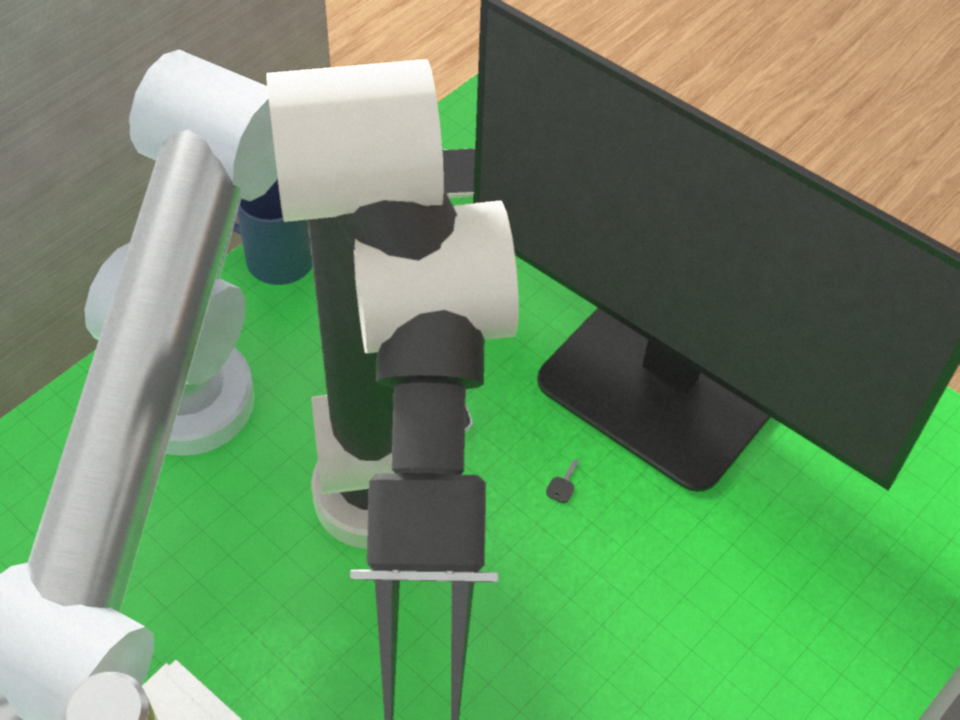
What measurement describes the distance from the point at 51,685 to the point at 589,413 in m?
0.62

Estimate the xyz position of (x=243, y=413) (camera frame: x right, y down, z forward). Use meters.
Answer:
(-0.237, 0.054, 1.353)

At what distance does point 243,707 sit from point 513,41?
63.9 centimetres

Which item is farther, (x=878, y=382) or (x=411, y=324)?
(x=878, y=382)

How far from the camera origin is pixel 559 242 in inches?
53.18

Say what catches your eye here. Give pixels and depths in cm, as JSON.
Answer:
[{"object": "key", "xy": [562, 486], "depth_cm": 133.7}]

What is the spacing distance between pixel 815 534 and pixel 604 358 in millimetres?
281

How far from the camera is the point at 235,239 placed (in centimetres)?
202.0

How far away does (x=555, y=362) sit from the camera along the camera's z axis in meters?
1.42

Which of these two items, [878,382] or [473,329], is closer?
[473,329]

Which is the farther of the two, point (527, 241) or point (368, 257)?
point (527, 241)

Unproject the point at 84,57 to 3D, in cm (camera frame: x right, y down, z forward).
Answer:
(-46.2, -35.3, 157.3)

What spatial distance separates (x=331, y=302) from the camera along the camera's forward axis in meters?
0.95

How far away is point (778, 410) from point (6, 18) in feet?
3.00

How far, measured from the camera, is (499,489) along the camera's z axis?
4.387 feet

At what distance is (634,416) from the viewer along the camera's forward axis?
1380 millimetres

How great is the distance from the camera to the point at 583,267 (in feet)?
4.43

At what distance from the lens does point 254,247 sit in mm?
1435
